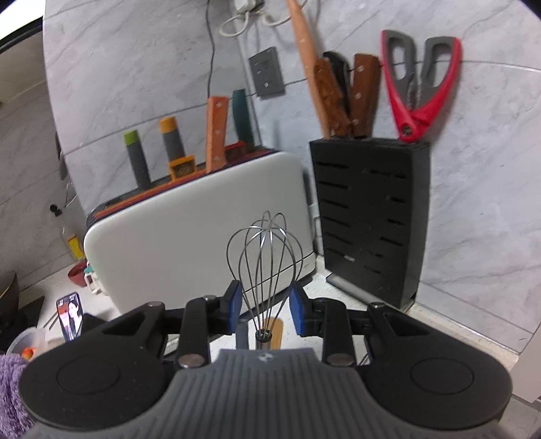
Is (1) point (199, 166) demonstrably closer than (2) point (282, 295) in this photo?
Yes

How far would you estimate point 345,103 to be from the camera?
0.283 metres

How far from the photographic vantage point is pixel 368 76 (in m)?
0.244

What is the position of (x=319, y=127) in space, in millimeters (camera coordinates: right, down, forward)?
(85, -160, 378)

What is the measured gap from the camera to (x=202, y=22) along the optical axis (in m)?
0.373

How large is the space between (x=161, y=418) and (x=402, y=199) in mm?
283

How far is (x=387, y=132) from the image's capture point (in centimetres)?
28.1

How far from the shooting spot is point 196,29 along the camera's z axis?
1.229 feet

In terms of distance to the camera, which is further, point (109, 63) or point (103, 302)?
point (103, 302)

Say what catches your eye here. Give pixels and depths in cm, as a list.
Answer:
- white appliance [199,229]: 35.4 cm
- whisk [264,256]: 43.8 cm
- black knife block [368,218]: 30.6 cm

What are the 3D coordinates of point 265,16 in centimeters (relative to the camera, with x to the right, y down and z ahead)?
(-0.2, -36.8, 32.7)

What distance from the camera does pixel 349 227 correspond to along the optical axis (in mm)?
343

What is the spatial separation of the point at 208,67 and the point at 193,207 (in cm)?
30.1

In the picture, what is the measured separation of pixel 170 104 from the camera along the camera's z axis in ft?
1.335

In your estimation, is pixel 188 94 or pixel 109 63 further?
pixel 188 94

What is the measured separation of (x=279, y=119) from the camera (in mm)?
451

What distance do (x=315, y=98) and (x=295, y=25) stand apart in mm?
111

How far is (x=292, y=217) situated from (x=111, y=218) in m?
0.298
